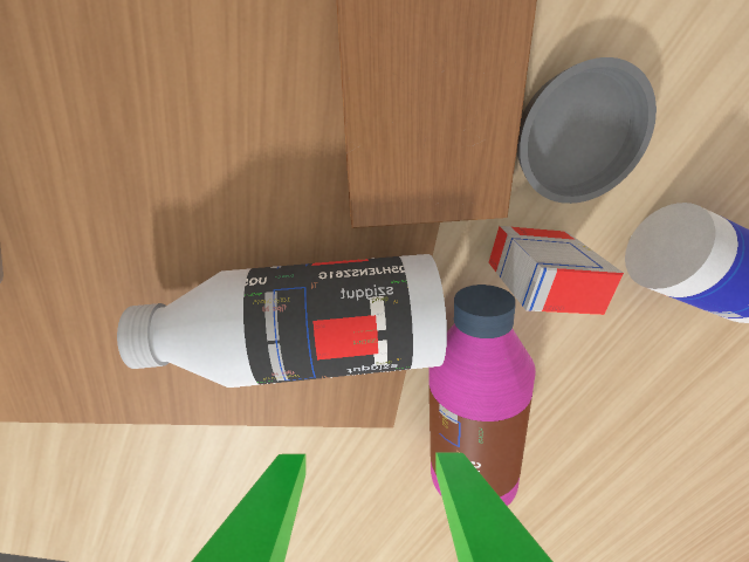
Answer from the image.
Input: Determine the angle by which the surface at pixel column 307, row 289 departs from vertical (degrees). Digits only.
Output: 27
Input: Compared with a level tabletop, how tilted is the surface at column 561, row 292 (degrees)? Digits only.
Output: 0
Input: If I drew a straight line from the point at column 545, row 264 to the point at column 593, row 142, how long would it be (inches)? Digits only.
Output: 3
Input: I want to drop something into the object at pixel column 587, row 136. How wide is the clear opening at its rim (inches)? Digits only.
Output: 2
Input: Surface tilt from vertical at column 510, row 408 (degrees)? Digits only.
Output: 76
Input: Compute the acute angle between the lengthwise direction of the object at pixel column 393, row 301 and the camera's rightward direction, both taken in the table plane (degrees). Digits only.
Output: 2
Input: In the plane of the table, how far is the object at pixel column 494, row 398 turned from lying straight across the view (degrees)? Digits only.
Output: 85
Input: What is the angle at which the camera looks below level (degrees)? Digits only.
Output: 60
